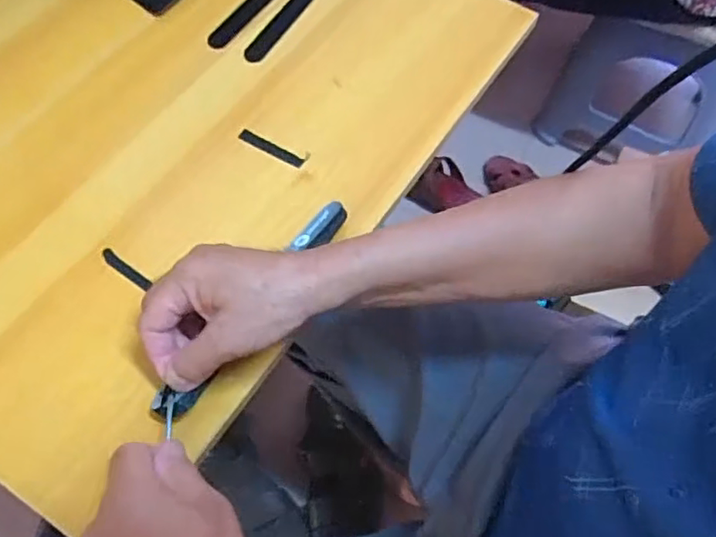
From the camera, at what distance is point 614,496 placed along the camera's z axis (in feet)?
1.008

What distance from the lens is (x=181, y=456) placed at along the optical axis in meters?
0.363

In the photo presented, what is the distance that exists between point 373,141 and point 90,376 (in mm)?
294

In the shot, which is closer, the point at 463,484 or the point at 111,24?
the point at 463,484

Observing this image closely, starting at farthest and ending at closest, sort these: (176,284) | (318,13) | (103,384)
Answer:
(318,13) → (103,384) → (176,284)

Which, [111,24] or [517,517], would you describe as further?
[111,24]

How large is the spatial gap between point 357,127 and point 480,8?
190mm

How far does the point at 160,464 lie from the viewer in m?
0.351

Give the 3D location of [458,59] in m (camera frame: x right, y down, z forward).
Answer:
(0.094, -0.196, 0.592)

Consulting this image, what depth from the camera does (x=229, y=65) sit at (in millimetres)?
566

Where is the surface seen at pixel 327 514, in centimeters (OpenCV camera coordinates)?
(-4.1, 33.1, 82.3)

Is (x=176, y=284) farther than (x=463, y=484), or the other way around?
(x=463, y=484)

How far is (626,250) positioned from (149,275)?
0.333 m

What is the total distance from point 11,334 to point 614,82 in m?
0.951

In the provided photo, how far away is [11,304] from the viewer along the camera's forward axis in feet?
1.473

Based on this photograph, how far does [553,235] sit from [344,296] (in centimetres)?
13.7

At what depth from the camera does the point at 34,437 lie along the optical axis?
405 mm

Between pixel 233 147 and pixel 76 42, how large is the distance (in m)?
0.193

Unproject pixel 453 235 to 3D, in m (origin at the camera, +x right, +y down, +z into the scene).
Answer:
(0.060, -0.020, 0.391)

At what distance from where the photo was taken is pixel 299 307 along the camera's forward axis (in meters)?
0.371

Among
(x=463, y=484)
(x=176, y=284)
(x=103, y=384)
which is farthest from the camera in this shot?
(x=463, y=484)

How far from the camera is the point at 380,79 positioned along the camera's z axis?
57.8 cm

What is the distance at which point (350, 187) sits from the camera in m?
0.512
